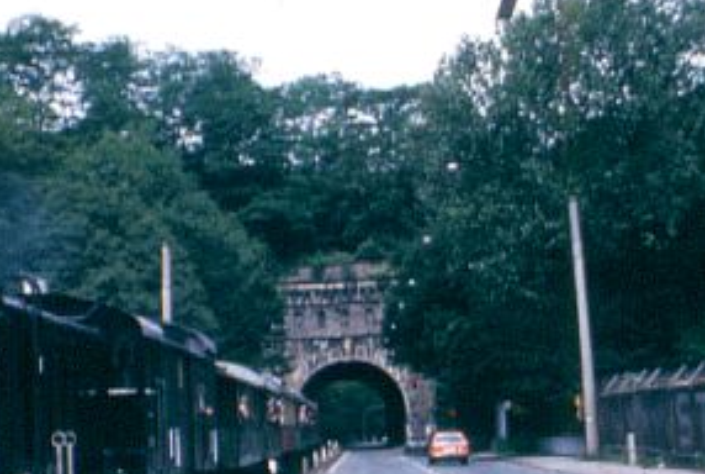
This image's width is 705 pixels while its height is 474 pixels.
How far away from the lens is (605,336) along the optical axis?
62307 millimetres

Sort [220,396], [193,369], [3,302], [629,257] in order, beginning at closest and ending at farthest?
1. [3,302]
2. [193,369]
3. [220,396]
4. [629,257]

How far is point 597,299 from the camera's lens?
62.8 metres

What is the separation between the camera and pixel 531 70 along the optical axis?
174 ft

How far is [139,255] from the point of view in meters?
50.4

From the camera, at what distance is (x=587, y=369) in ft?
153

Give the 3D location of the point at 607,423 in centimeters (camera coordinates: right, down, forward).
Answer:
(1009, 744, 5604)

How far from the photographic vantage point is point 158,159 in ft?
193

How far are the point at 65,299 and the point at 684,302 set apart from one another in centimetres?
4908

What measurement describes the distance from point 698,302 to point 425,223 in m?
13.9

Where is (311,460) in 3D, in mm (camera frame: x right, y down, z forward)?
(-1800, 9857, 60417)

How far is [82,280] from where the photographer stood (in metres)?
49.0

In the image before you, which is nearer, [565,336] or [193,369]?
[193,369]

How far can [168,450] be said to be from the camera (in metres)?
18.9

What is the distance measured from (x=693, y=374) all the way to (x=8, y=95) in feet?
99.1

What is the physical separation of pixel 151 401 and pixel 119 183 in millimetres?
36124

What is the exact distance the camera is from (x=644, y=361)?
203 ft

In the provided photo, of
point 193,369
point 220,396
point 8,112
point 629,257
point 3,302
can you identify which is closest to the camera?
point 3,302

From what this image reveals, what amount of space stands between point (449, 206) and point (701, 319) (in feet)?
44.3

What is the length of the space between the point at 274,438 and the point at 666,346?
27551mm

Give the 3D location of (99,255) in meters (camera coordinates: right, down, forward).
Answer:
(-9.21, 0.67, 49.30)

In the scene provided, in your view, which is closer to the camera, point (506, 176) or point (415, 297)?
point (506, 176)

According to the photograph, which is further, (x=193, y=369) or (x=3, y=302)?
(x=193, y=369)
